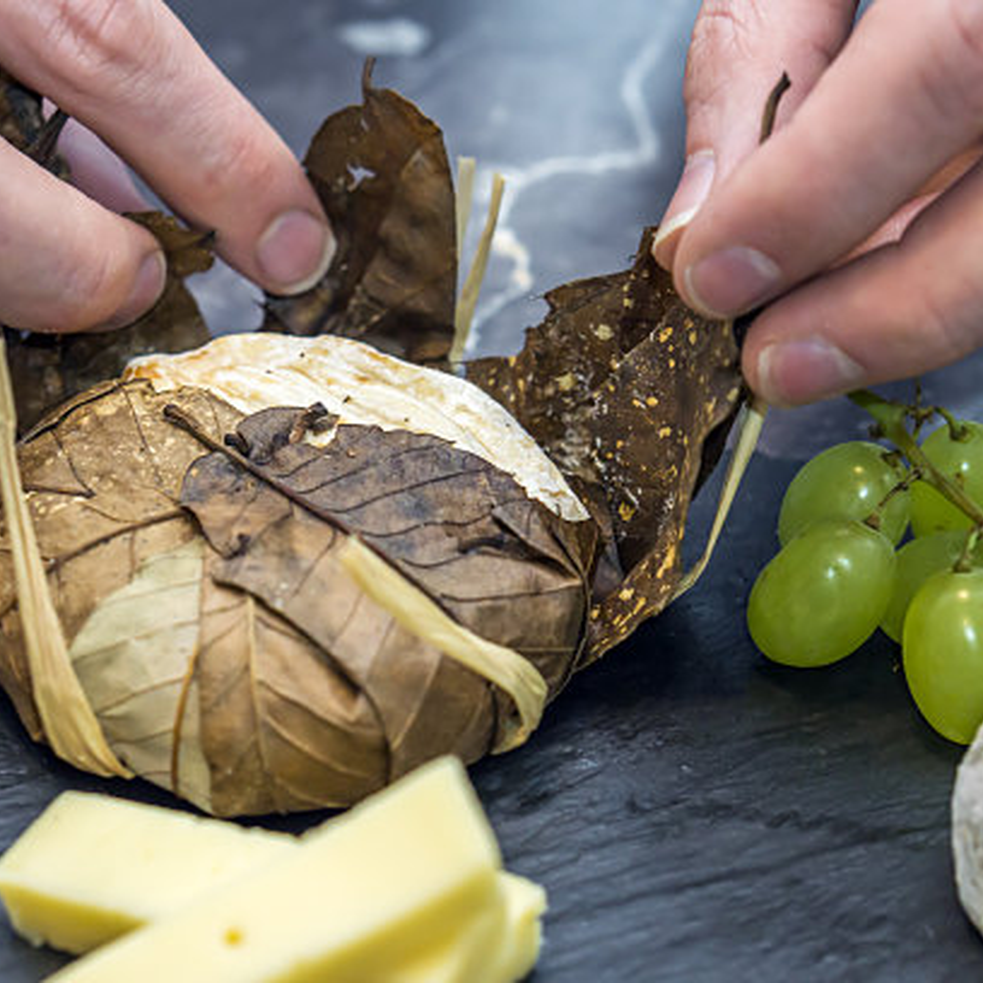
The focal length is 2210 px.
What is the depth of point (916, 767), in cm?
31.5
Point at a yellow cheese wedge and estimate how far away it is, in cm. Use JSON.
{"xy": [119, 868], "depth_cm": 27.5}
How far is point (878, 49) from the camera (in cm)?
27.7
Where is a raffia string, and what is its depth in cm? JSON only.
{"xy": [30, 574], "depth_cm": 29.6}
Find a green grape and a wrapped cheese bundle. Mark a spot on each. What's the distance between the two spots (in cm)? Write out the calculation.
Green grape: at (962, 649), depth ≈ 30.9 cm
Wrapped cheese bundle: at (316, 502), depth ≈ 30.6 cm
Difference across the image ≈ 9.2 cm
Depth difference = 30.9 − 30.6 = 0.3 cm
Total distance = √(difference across the image² + depth difference²) = √(9.2² + 0.3²) = 9.2 cm
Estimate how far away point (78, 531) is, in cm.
30.7
